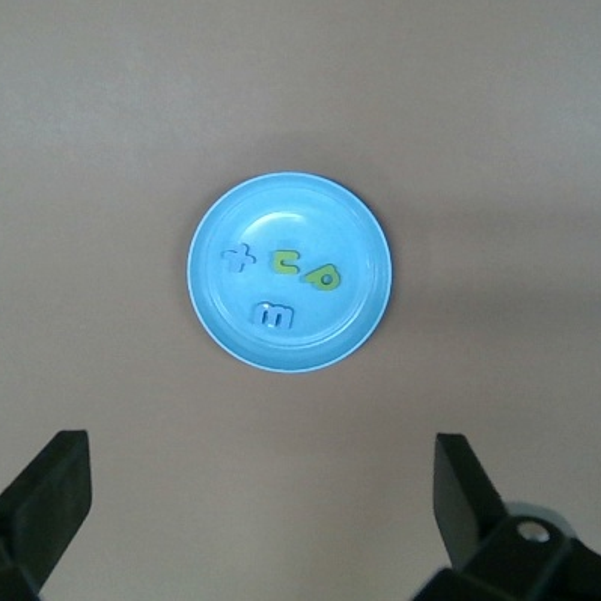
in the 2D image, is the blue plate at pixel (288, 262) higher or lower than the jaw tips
higher
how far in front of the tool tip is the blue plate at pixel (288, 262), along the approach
approximately 0.428m
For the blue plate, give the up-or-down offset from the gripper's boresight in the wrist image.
up: 0.008m
